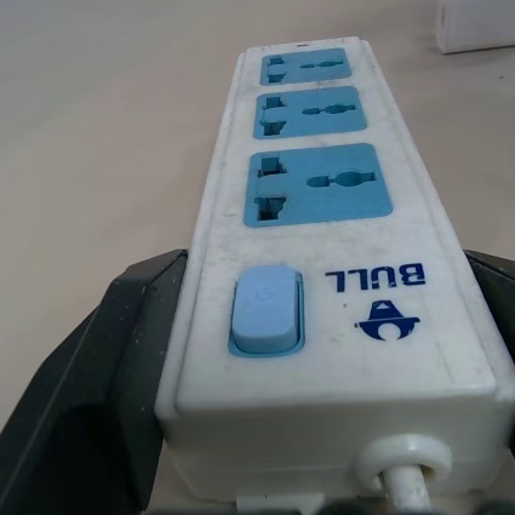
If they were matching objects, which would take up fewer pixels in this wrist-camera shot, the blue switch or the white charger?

the white charger

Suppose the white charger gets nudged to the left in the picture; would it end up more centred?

yes

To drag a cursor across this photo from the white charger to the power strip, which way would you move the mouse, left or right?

left

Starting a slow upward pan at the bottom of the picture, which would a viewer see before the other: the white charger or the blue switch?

the blue switch

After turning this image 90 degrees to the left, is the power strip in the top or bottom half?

top

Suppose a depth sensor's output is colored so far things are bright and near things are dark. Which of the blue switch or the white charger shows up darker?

the blue switch

